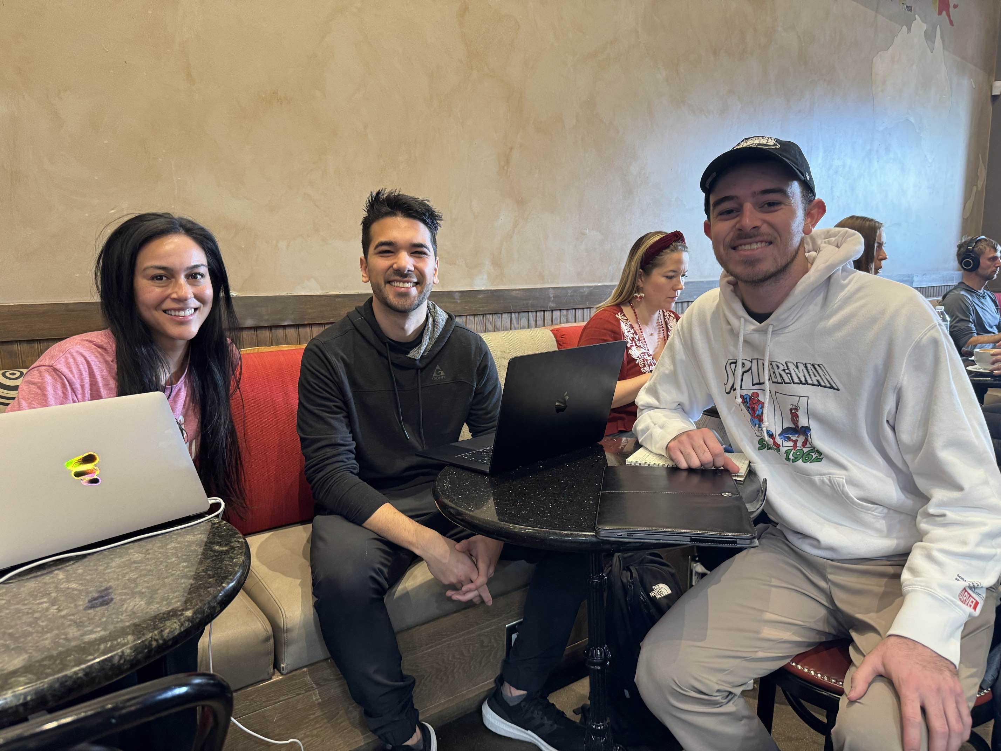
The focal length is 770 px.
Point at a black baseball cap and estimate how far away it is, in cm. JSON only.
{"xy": [758, 153], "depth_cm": 133.2}
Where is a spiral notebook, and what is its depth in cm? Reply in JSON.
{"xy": [665, 462], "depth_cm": 140.0}
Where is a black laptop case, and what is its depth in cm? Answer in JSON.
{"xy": [673, 508], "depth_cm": 115.1}
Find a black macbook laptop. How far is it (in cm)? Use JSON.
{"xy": [544, 410], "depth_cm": 134.2}
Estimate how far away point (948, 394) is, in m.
1.187
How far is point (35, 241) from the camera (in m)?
1.798
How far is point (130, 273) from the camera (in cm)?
154.3
